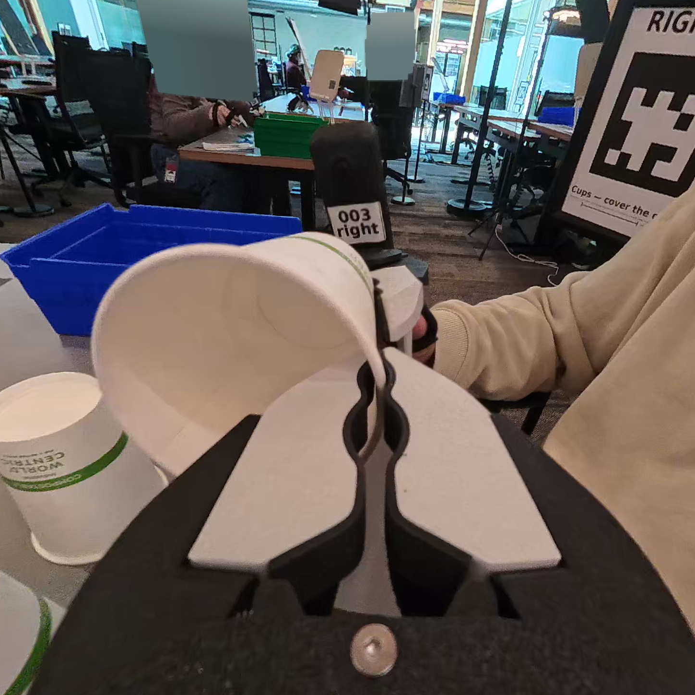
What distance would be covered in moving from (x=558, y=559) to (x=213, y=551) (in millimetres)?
57

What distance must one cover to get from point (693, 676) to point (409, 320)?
0.488ft

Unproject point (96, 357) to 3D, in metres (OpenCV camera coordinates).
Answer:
(-0.074, 0.004, 0.122)

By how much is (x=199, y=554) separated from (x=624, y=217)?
29.24 inches

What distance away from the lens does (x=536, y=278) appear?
2.591m

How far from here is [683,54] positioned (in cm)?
49.2

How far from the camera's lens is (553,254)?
115.49 inches

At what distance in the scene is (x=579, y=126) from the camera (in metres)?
0.623

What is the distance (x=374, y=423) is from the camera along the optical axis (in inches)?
4.83

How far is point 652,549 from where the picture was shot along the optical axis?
267 mm

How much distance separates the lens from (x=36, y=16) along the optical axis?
553.3cm

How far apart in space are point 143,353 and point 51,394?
0.561 feet

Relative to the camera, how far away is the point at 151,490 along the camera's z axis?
29.6 cm

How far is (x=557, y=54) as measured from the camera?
432.8cm

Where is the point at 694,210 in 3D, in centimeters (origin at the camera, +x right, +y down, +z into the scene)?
(30.3, -11.8, 32.2)

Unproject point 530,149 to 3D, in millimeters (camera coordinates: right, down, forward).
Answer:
(1460, -1547, 3086)

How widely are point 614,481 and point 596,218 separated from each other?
0.497 metres

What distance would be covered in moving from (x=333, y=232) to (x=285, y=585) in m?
0.275
